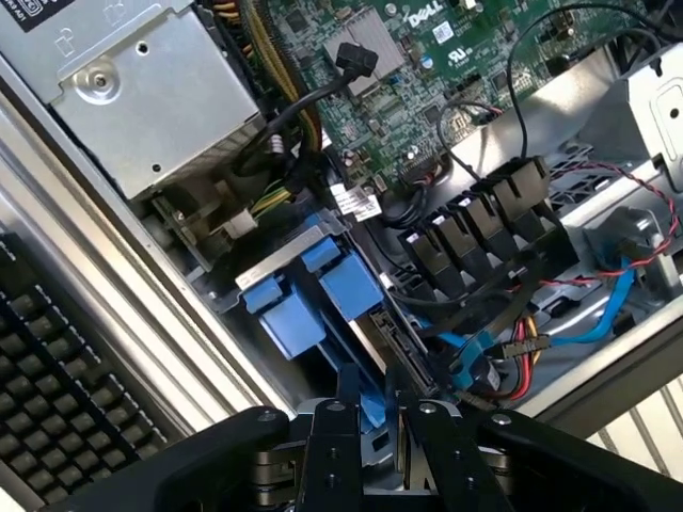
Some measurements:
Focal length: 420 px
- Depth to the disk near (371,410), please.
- 9.1 inches from the camera.
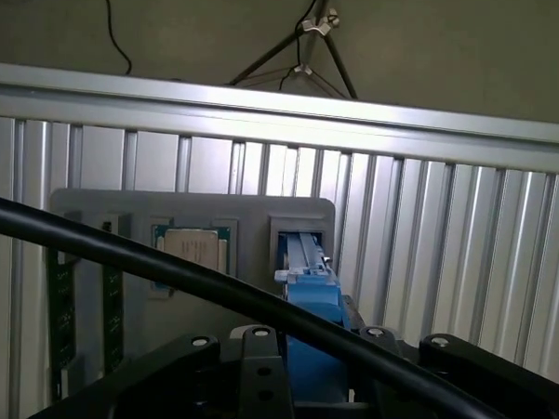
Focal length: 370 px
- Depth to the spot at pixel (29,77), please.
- 10.2 inches from the camera.
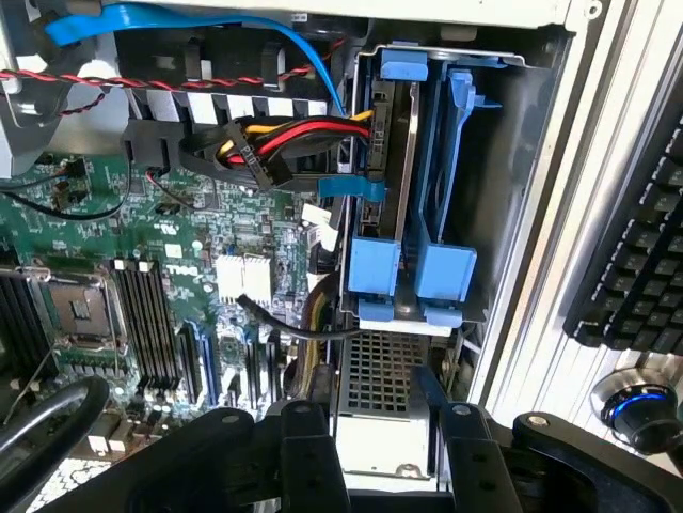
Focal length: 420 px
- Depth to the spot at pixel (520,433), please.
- 3.9 inches from the camera.
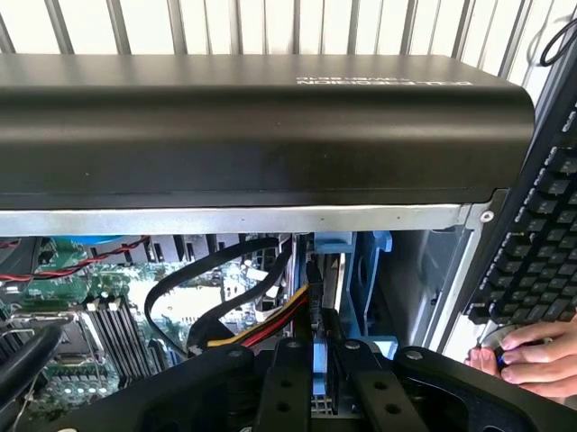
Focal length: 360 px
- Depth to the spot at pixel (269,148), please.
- 4.4 inches from the camera.
